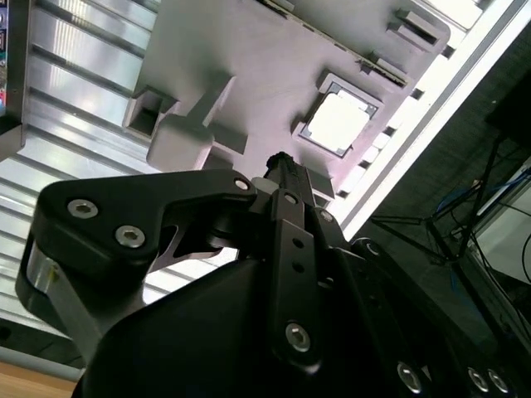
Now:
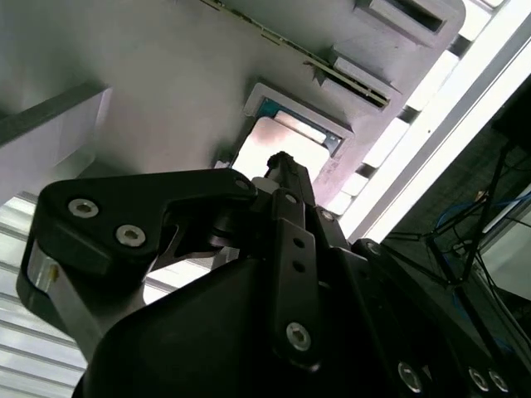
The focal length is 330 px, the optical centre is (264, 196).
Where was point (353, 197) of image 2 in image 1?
[379, 150]
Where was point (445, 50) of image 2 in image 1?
[439, 54]
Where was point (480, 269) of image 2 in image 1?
[476, 250]
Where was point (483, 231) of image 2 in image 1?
[477, 214]
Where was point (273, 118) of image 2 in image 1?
[337, 95]
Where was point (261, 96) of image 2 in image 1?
[331, 81]
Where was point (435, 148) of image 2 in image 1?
[433, 116]
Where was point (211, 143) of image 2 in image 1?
[292, 111]
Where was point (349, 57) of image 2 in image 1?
[383, 57]
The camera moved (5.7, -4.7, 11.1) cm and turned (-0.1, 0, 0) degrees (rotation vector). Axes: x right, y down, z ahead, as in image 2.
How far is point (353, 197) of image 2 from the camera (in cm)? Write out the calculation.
In image 1: (379, 150)
Lens distortion: small
Corrected for the turn = (379, 150) rotated by (0.1, 0, 0) degrees = (379, 149)
Parallax in y = 149 - 197 = -48 px
Pixels from centre = 149 - 196 = -47 px
Depth = (focal length * move down - pixels from centre * move ahead) / parallax = (330 * (-4.7) - (-47) * 11.1) / (-48) = (-1551 - (-521.7)) / (-48) = -1029.3 / (-48) = 21.4 cm
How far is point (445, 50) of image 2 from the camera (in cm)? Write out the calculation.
In image 1: (439, 54)
Lens distortion: small
Corrected for the turn = (439, 54) rotated by (0.1, 0, 0) degrees = (439, 53)
Parallax in x = 439 - 445 = -6 px, too small to triangulate
Depth ~ 16.4 cm
